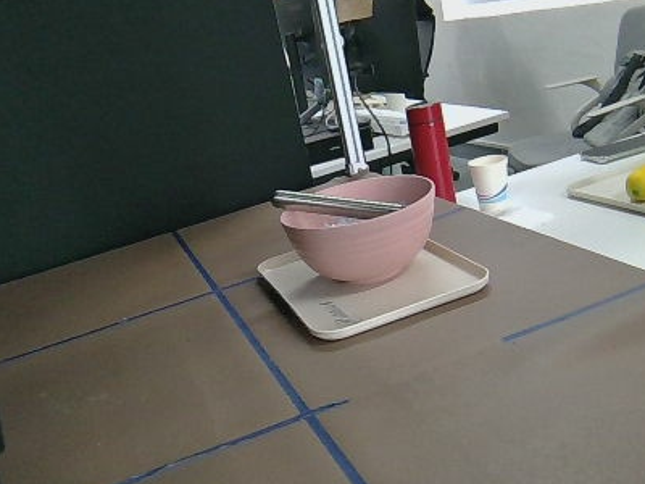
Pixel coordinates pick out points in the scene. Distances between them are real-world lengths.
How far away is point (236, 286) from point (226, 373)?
26.6 cm

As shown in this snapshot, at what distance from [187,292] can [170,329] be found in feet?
0.418

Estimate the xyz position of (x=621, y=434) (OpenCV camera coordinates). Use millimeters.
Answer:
(221, 143, 556)

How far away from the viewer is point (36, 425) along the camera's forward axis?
0.769 m

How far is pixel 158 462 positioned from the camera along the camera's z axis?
0.651 meters

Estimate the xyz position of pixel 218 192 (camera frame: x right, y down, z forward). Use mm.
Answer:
(-199, -94, 1423)

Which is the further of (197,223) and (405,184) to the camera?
(197,223)

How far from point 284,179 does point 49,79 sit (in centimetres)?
46.6

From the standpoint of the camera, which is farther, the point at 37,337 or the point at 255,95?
the point at 255,95

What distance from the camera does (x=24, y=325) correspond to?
42.40 inches

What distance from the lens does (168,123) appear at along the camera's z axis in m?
1.362

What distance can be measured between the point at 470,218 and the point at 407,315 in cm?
31.8

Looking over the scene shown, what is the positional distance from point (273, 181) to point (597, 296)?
2.615 feet

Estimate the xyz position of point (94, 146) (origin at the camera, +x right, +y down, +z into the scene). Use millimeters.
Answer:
(-407, -171, 1323)

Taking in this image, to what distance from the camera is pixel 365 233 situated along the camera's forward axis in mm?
864

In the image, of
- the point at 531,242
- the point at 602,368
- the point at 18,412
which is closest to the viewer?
the point at 602,368

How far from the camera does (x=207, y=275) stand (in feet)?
3.668

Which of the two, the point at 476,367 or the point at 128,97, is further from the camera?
the point at 128,97

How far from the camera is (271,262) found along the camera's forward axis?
42.24 inches

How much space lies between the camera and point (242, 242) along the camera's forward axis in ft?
4.073

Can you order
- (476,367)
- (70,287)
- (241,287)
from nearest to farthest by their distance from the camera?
(476,367), (241,287), (70,287)

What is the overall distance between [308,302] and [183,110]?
59.5cm

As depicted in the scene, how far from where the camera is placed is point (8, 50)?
1.241 metres
